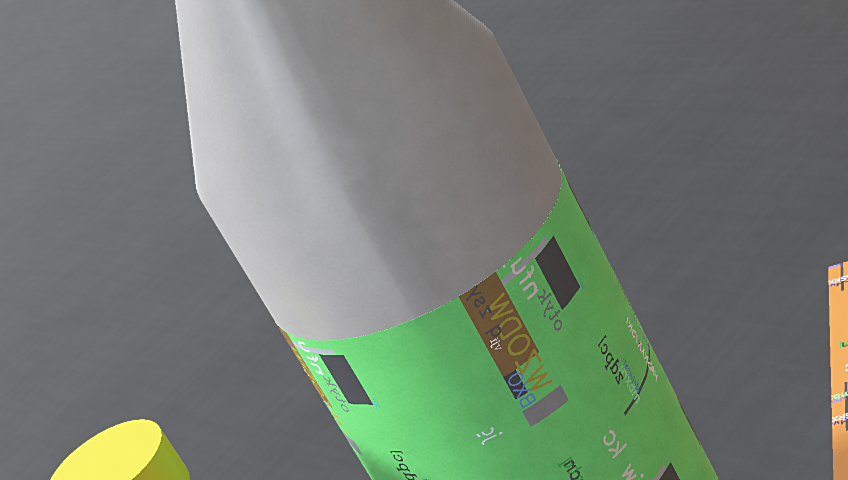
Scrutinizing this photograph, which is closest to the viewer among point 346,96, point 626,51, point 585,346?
point 346,96

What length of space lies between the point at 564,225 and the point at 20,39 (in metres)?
0.989

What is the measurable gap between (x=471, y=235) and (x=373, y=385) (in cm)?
4.3

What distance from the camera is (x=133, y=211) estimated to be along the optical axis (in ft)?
3.168

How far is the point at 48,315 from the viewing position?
2.965 feet

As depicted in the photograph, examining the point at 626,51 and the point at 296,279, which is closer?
the point at 296,279

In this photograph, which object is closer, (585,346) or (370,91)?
(370,91)

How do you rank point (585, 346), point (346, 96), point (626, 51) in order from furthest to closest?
point (626, 51) → point (585, 346) → point (346, 96)

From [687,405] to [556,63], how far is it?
305mm

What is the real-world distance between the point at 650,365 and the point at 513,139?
0.240 ft

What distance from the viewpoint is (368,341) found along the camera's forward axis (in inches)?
16.20

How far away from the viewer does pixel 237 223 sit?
1.338ft

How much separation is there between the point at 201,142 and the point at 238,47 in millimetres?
27

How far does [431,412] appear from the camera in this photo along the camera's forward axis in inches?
16.50

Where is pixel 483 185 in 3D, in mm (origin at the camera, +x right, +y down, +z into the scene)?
(13, -12, 403)

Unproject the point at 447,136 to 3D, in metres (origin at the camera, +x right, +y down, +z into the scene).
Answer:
(0.005, -0.022, 0.395)

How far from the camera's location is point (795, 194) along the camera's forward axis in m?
0.679

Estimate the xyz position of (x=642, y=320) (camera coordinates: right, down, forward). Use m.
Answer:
(0.076, 0.028, 0.656)

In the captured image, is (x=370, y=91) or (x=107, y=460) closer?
(x=370, y=91)

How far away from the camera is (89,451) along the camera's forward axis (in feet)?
1.428

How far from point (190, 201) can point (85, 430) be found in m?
0.187

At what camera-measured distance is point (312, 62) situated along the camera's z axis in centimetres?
38.9

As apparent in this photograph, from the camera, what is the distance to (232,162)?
1.316ft
